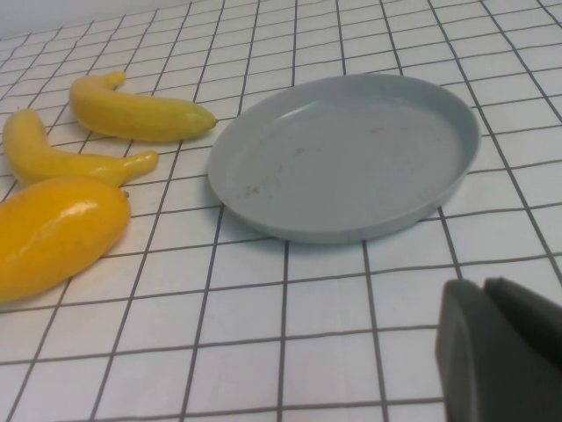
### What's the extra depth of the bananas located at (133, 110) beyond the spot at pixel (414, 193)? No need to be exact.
The depth gap between the spot at pixel (414, 193) and the farther bananas located at (133, 110) is 10 centimeters.

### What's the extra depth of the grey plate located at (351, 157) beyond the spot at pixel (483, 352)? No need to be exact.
The depth gap between the spot at pixel (483, 352) and the farther grey plate located at (351, 157) is 30 centimeters.

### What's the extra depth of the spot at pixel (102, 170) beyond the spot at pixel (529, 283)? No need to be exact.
The depth gap between the spot at pixel (529, 283) and the farther spot at pixel (102, 170) is 12 centimeters.

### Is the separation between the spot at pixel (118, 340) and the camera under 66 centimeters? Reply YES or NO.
YES

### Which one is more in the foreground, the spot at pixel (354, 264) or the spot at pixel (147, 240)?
Between the spot at pixel (147, 240) and the spot at pixel (354, 264), the nearer to the camera turns out to be the spot at pixel (354, 264).

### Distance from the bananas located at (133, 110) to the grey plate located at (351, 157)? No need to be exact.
Measured point to point, the grey plate located at (351, 157) and the bananas located at (133, 110) are 19 centimeters apart.

